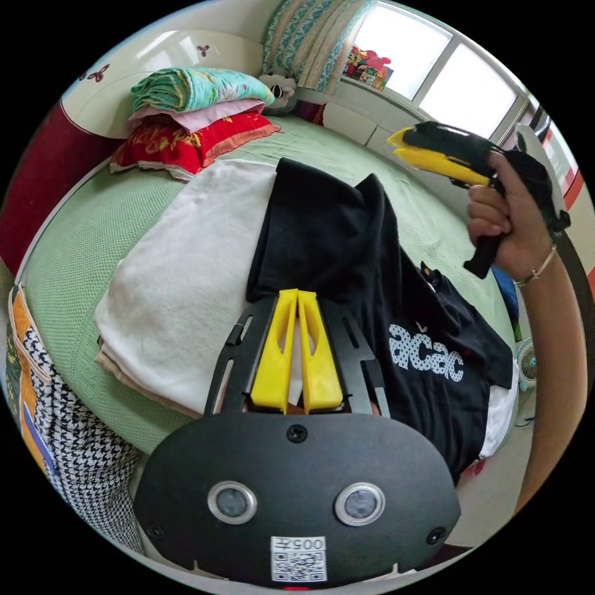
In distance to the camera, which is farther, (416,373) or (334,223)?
(416,373)

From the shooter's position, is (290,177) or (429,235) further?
(429,235)

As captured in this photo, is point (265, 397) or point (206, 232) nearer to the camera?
point (265, 397)

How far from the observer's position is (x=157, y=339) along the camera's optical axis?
4.72 inches

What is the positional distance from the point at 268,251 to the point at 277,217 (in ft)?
0.148

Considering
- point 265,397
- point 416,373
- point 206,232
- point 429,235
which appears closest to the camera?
point 265,397

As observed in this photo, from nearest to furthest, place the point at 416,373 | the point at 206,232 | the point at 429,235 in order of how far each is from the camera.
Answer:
the point at 206,232, the point at 416,373, the point at 429,235

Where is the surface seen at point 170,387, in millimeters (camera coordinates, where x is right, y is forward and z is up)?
(-112, 116, -75)

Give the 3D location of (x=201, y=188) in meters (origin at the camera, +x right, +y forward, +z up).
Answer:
(-0.119, 0.166, 0.137)

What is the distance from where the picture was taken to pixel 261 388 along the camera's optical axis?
0.066 meters

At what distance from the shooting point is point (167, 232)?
0.463ft

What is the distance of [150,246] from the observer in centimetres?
13.1

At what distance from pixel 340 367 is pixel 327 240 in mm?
149

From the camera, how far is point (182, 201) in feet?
0.505

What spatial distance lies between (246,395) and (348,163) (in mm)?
845

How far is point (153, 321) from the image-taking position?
4.75 inches

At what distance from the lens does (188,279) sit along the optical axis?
13.6cm

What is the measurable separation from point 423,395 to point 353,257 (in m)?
0.293

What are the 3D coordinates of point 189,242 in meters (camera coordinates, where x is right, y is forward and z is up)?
(-0.107, 0.146, 0.058)

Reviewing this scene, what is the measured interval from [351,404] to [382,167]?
1144 mm

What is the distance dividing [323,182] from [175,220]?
0.175m

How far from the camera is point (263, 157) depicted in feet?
1.435

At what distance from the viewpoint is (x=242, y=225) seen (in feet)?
0.534
